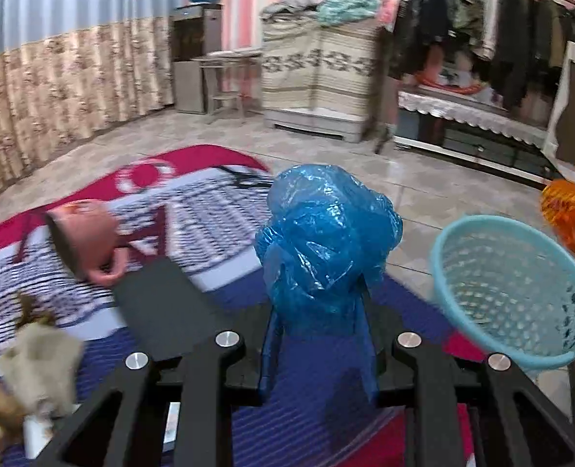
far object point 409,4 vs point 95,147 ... Point 95,147
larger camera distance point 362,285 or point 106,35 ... Point 106,35
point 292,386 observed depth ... 0.20 m
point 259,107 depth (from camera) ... 2.42 m
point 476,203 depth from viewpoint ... 1.36 m
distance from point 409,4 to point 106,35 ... 2.32 m
